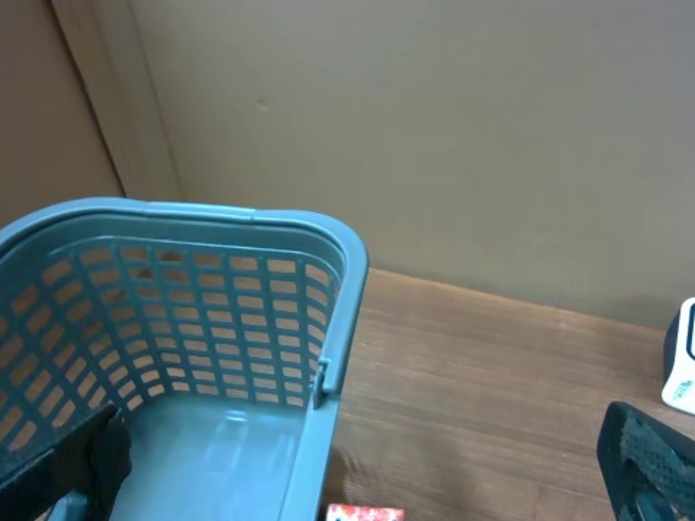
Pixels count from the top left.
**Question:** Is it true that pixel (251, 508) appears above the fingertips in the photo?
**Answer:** No.

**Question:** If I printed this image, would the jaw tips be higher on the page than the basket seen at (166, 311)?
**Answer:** No.

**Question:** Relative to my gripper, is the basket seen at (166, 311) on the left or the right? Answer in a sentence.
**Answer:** From the hand's current position, the basket seen at (166, 311) is to the left.

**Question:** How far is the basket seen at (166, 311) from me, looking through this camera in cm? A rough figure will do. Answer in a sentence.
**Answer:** The camera sees the basket seen at (166, 311) at a depth of 46 cm.

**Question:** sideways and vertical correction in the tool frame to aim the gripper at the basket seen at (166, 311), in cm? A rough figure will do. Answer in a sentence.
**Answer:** In the gripper's frame, pointing the fingers straight at the basket seen at (166, 311) calls for a shift of 20 cm left and 18 cm down.

